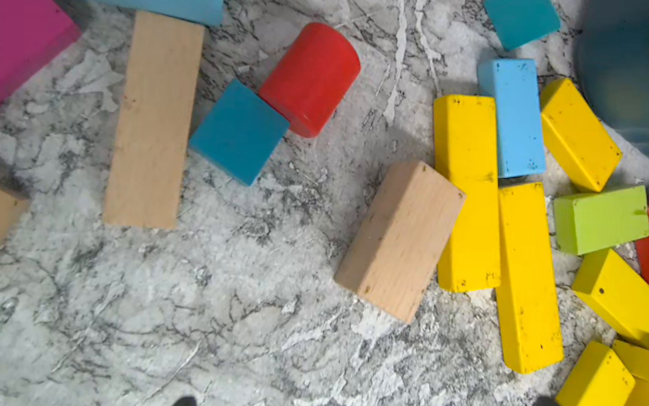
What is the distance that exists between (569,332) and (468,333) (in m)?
0.071

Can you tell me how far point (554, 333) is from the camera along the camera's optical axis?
229mm

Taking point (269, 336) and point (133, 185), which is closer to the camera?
point (133, 185)

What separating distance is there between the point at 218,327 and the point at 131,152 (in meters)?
0.074

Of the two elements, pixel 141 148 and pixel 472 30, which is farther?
pixel 472 30

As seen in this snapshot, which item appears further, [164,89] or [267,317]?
[267,317]

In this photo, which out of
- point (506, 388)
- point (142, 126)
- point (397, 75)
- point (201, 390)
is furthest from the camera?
point (506, 388)

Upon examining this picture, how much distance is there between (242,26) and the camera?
0.617 feet

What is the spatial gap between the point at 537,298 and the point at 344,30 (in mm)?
159

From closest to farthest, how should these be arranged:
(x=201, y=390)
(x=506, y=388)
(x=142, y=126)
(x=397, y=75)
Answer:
(x=142, y=126), (x=201, y=390), (x=397, y=75), (x=506, y=388)

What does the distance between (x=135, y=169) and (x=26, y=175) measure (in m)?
0.039

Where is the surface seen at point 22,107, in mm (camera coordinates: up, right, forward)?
(33, -107, 166)

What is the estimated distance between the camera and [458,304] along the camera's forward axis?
22.8 centimetres

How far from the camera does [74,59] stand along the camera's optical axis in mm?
170

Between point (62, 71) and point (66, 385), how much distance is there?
0.351 feet

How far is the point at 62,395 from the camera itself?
0.174m

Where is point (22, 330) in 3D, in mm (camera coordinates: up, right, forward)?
(-41, -105, 169)

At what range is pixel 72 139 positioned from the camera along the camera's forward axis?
17.1cm

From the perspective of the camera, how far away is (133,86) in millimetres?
163

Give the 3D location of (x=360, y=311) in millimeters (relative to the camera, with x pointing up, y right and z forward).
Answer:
(-46, 18, 210)

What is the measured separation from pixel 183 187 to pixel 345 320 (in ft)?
0.295

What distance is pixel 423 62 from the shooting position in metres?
0.217

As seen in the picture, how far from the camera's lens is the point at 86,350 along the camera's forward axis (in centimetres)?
17.5
